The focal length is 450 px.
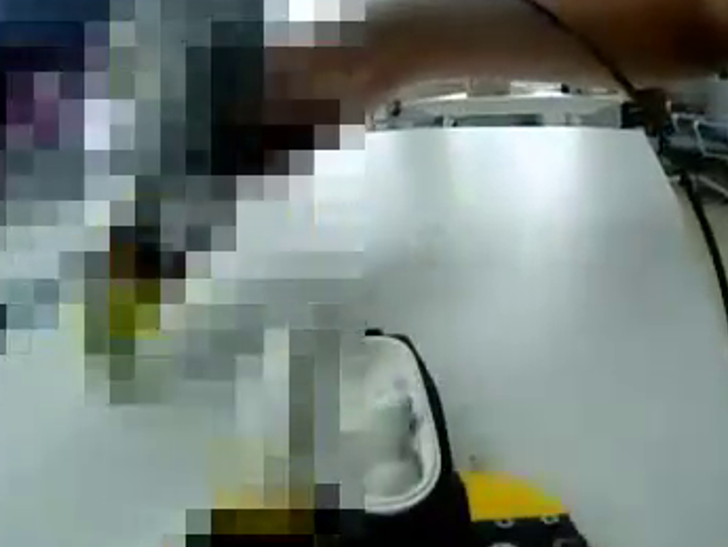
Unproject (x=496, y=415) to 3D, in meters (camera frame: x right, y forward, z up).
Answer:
(0.048, 0.152, -0.052)

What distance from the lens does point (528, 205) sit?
36.2cm

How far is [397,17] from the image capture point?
8.81 inches

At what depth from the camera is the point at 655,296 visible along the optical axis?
0.202 metres

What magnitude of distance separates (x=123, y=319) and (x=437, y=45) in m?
0.218

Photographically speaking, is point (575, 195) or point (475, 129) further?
point (475, 129)

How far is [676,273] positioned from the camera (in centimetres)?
21.9

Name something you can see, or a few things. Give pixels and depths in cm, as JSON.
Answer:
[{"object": "white table", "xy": [587, 277], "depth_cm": 23.3}, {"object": "open earbud case", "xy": [395, 436], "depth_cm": 10.2}]

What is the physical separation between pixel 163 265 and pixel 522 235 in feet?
0.777

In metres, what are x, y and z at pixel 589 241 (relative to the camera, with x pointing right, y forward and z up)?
(0.155, 0.278, 0.021)

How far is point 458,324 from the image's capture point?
0.698ft

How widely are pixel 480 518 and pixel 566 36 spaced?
0.819ft

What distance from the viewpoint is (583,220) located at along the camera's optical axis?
316 millimetres

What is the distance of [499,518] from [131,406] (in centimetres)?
16.8

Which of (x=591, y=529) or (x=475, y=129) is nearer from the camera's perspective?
(x=591, y=529)

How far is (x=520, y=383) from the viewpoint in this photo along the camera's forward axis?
0.166 meters

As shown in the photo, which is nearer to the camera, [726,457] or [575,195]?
[726,457]

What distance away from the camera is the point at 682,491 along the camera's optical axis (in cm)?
10.0
